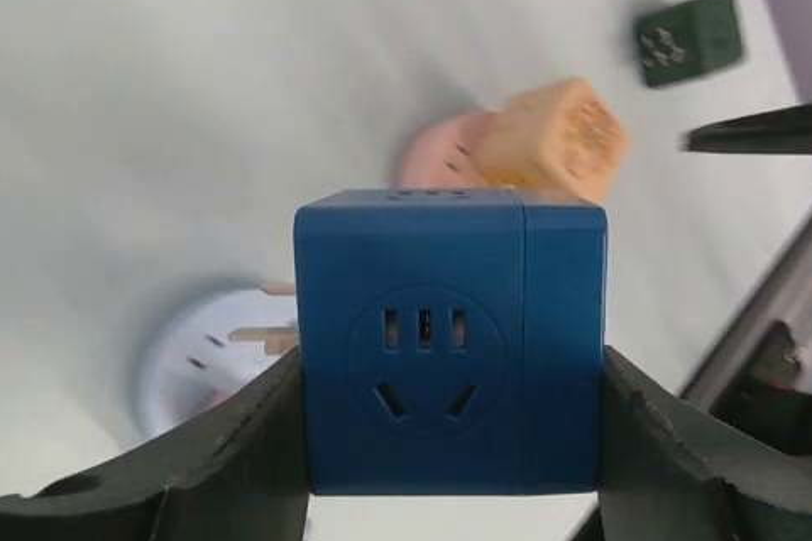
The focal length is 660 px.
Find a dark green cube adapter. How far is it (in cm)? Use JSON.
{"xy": [687, 36], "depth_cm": 47.9}
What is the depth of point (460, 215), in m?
0.120
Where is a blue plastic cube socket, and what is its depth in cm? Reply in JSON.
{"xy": [449, 335], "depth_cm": 12.2}
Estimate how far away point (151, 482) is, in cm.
7.5
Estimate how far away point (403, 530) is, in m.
0.402
